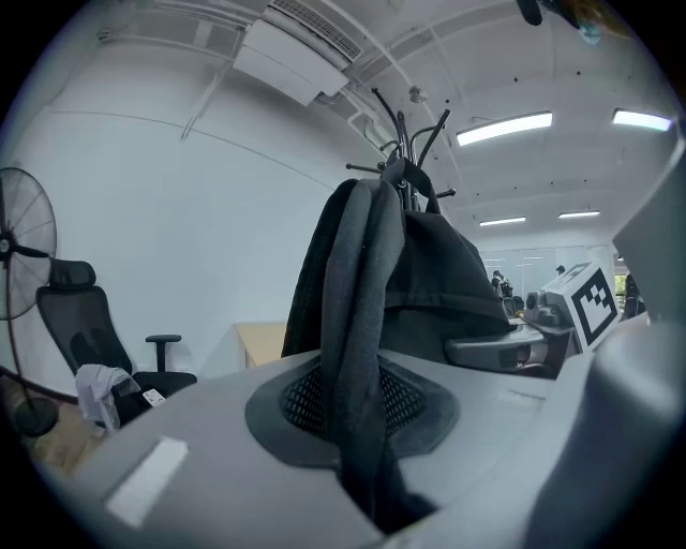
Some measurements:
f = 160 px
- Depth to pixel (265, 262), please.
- 45.9 in
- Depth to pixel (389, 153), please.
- 67.1 in
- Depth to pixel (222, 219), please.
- 36.7 in
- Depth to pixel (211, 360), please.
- 33.1 in
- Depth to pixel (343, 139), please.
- 70.4 in
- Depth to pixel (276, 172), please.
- 47.3 in
